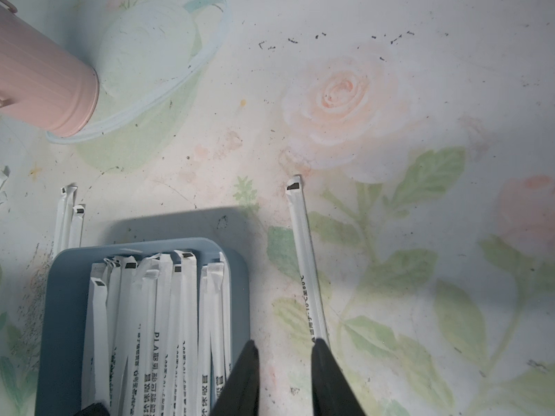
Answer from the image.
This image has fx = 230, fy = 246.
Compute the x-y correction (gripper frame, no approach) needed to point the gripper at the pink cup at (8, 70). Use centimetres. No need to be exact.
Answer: left 25 / up 10
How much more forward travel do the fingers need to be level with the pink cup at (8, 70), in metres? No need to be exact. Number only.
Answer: 0.19
